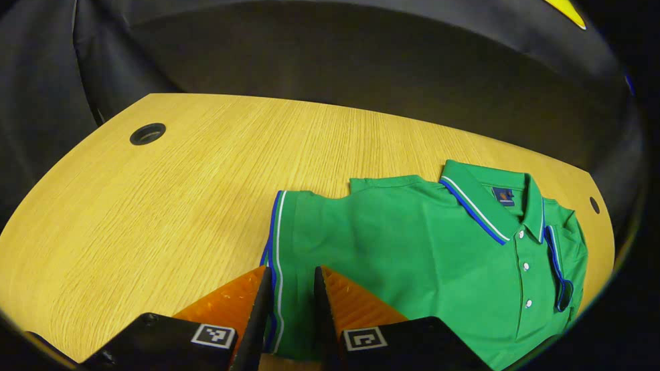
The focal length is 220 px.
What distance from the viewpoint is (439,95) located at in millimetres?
257

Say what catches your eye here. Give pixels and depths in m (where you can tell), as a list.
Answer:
- green shirt (412,255): 0.154 m
- worktop (144,214)

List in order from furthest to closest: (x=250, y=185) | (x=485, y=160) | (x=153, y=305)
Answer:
(x=485, y=160) → (x=250, y=185) → (x=153, y=305)

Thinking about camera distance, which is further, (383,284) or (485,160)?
(485,160)

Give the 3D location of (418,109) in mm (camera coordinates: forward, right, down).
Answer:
(288, 137, -126)

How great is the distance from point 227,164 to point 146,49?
12.44 inches

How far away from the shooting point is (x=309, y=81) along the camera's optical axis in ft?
0.885

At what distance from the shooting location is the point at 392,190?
0.198 meters

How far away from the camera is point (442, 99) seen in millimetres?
262

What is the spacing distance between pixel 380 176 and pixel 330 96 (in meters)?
0.159

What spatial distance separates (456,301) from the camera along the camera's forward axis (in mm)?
127

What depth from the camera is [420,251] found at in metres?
0.156

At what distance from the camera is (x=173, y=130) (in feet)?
0.781

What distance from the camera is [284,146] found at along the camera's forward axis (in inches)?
9.52

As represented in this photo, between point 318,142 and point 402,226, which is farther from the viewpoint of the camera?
point 318,142

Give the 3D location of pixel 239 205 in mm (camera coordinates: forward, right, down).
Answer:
(184, -83, 22)

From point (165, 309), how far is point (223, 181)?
15.6cm
